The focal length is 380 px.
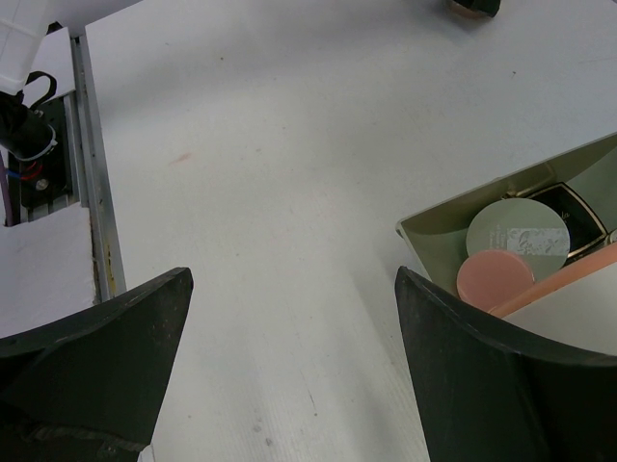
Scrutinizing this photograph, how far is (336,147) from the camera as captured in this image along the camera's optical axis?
463 millimetres

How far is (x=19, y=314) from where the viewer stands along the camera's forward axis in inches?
17.38

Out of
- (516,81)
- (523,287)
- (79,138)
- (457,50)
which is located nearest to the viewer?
(523,287)

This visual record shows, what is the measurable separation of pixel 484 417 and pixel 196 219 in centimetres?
42.1

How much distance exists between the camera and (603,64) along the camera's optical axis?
0.443 m

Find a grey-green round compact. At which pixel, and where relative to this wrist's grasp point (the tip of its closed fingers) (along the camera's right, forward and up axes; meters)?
(516, 231), offset (0.178, 0.161, 0.021)

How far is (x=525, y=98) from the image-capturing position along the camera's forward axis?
44.4 centimetres

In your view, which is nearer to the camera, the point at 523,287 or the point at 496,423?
the point at 496,423

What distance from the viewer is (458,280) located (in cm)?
31.2

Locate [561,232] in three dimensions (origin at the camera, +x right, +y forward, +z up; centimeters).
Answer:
(20.0, 29.6, 0.3)

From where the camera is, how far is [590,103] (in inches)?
16.73

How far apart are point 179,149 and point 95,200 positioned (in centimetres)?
13.3

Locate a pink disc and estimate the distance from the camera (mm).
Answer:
(494, 277), 301 mm

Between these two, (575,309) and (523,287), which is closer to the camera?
(575,309)

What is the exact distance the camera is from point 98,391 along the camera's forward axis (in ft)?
0.282

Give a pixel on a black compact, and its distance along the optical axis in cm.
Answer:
[571,207], 32.4 cm

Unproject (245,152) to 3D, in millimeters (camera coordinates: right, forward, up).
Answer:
(-82, 487, 109)

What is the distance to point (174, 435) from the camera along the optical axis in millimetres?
353

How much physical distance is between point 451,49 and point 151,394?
1.776ft

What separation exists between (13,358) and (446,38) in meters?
0.584
